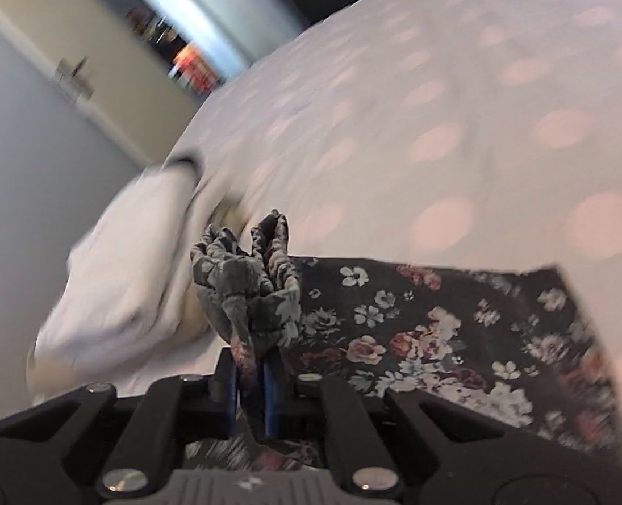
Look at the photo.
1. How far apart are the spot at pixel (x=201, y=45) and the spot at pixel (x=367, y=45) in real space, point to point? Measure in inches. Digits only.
103.1
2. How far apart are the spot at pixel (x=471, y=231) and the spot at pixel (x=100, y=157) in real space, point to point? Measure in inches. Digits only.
74.8
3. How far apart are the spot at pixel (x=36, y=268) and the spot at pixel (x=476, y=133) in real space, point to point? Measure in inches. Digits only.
66.0
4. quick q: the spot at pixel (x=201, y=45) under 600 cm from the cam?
Yes
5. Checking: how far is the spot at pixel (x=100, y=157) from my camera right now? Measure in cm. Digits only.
184.3
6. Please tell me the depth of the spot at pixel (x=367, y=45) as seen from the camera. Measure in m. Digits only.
0.886
